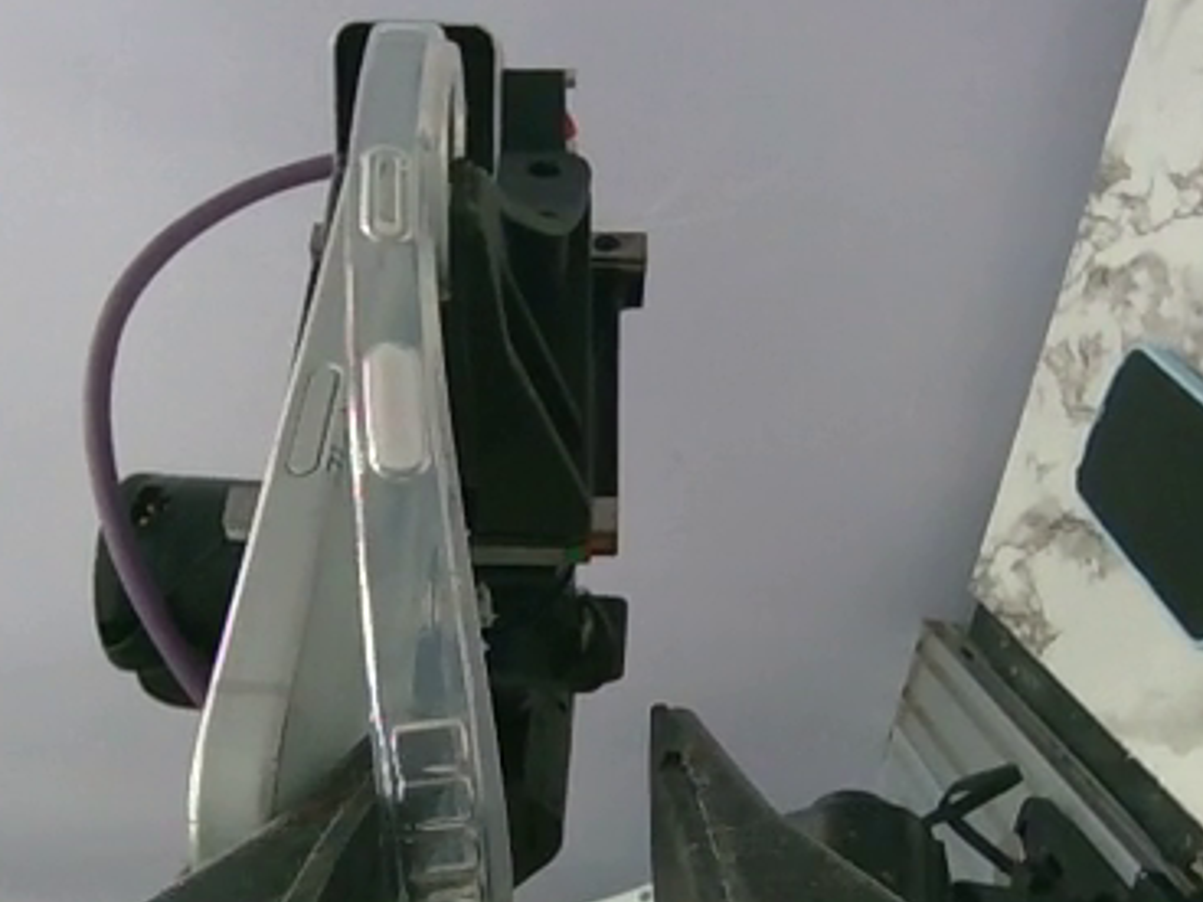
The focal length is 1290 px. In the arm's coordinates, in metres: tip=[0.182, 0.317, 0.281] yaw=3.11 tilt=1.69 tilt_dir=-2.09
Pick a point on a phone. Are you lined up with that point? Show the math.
Phone: at (1185, 478)
Spot straight below the gripper: right of the image
Error right in the image: about -0.016 m
Error up in the image: about 0.342 m
Image right, in the arm's axes = (cos(yaw), sin(yaw)) = (cos(3.11), sin(3.11)) = (-1.000, 0.032)
Image up, in the arm's axes = (-sin(yaw), cos(yaw)) = (-0.032, -1.000)
Move = error right * image right + error up * image up = -0.016 * (-1.000, 0.032) + 0.342 * (-0.032, -1.000) = (0.005, -0.343) m
Target = tip + move = (0.182, 0.317) + (0.005, -0.343) = (0.187, -0.026) m
Distance to move = sqrt(0.005^2 + (-0.343)^2) = 0.343 m
Lined up (within 0.02 m)? 0.343 >= 0.02, so no
